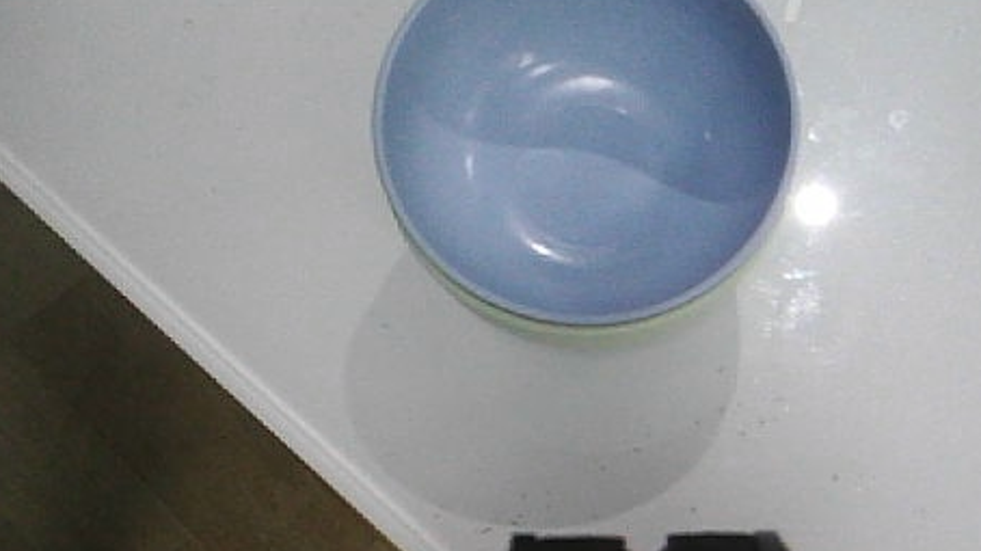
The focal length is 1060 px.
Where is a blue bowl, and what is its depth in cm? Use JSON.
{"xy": [582, 104], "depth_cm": 39.9}
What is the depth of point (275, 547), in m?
1.13
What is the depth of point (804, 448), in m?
0.37
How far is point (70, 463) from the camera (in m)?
1.18
